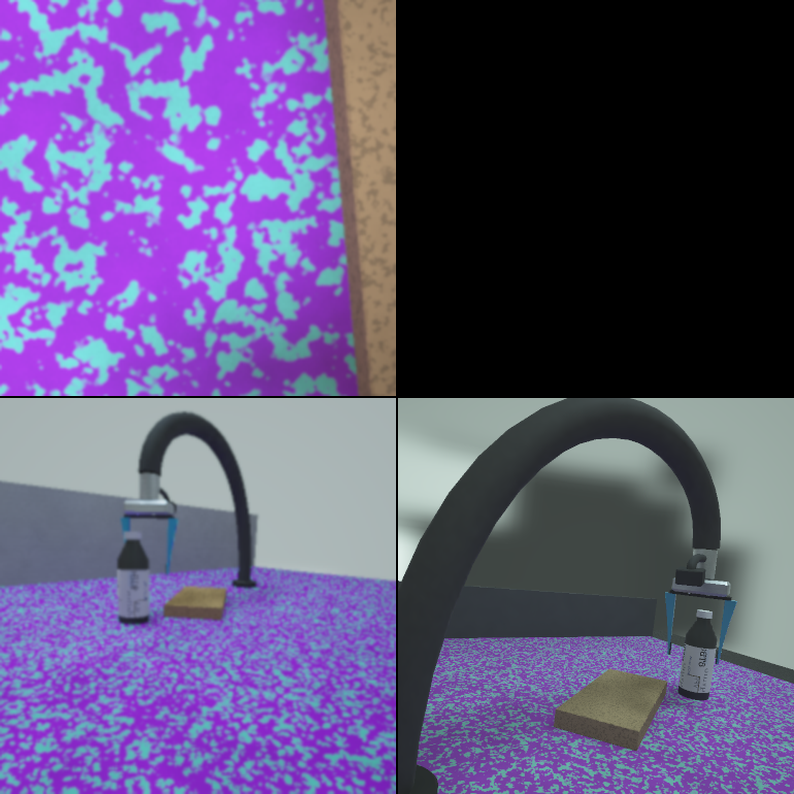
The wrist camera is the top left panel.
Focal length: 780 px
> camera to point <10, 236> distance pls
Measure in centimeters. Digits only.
23.2
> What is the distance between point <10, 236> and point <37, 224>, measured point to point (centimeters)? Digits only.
0.9
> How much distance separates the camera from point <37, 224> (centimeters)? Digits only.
23.1
